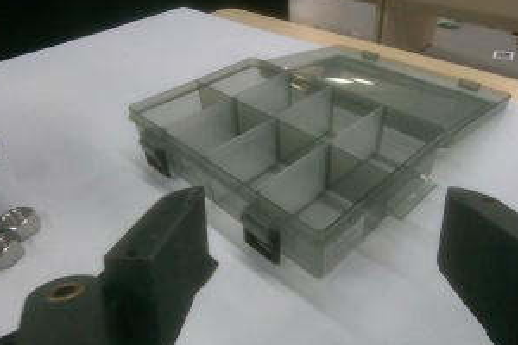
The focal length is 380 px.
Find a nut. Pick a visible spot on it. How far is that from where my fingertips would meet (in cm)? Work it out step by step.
Where the fingertips would meet: pixel (321, 208), depth ≈ 11.2 cm
Nut: pixel (18, 221), depth ≈ 23.8 cm
Forward = object depth − fingertip depth = 23.8 − 11.2 = 12.6 cm
Right of the fingertips ≈ -18.3 cm
Down from the fingertips ≈ 1.6 cm
Total distance = √(forward² + right² + down²) = √(12.6² + (-18.3)² + 1.6²) = 22.3 cm
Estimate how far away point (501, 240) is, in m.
0.077
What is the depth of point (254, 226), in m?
0.206
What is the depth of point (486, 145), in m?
0.305
